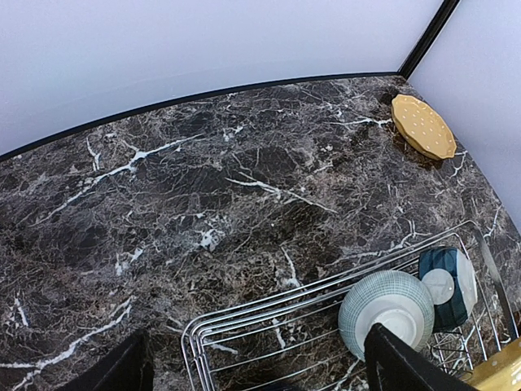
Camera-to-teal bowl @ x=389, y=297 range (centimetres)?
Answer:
24 cm
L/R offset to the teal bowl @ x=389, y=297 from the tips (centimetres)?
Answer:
13 cm right
